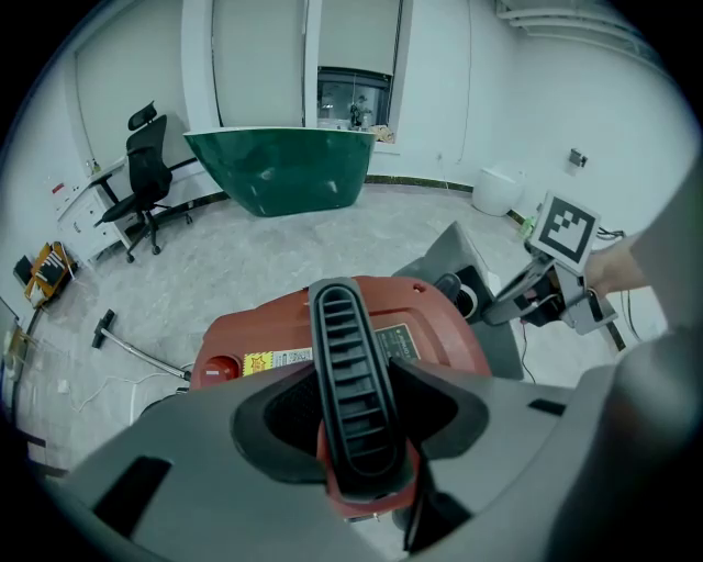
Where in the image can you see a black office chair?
(143,176)

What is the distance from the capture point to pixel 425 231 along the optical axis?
1054mm

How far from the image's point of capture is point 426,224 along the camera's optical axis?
3.675ft

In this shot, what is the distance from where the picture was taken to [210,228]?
0.953 m

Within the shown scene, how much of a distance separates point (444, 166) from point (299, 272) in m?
2.080

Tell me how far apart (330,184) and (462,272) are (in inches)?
40.29

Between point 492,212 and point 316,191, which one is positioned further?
point 492,212

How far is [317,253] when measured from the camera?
2.719 feet

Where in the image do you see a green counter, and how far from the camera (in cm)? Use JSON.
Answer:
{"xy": [280, 170], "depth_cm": 79.6}

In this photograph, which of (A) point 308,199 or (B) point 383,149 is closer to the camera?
(A) point 308,199

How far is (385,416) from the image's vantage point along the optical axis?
0.212ft

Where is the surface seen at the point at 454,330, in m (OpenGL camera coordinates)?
(0.081, -0.041, -0.121)

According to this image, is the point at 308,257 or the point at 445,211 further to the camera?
the point at 445,211

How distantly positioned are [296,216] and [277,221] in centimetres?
12.9

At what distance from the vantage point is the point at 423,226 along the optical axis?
109.2 centimetres

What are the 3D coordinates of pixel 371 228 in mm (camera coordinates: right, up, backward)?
(105, 329, -1014)

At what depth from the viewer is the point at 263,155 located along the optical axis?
27.24 inches

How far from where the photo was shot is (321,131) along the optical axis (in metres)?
0.688

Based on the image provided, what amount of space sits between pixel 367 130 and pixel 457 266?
1.762 metres

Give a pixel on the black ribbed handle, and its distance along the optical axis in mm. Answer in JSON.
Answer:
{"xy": [354, 390], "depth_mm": 76}
